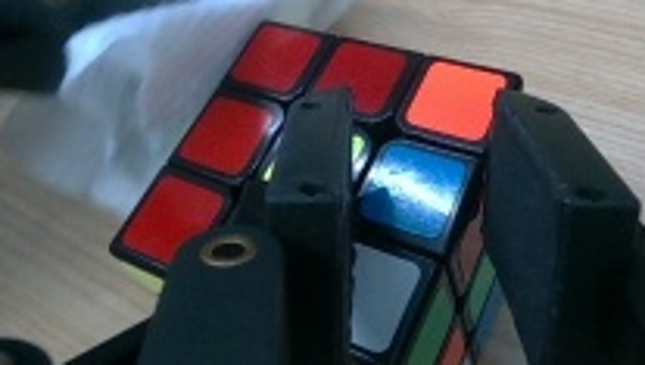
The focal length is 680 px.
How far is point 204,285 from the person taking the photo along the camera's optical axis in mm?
65

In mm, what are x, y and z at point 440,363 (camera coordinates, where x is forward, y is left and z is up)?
(99, -17, -26)

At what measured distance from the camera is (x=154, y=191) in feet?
0.346

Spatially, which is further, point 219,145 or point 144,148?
point 144,148

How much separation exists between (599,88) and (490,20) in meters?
0.039

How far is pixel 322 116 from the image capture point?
9.0 cm

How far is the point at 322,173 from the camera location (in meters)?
0.076

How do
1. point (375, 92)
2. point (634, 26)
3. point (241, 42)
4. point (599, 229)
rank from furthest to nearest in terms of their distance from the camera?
point (634, 26), point (241, 42), point (375, 92), point (599, 229)

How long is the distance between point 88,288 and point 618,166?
0.139 meters

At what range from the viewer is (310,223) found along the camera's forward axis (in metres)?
0.071

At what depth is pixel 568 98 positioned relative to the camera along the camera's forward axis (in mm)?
175

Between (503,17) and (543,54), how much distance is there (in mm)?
19

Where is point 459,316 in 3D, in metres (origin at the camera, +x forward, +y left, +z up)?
(0.101, -0.020, -0.020)

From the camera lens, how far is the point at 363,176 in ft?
0.318

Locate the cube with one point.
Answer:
[319,79]

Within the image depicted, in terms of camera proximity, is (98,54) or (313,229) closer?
(313,229)

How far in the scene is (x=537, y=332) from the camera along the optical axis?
3.09 inches
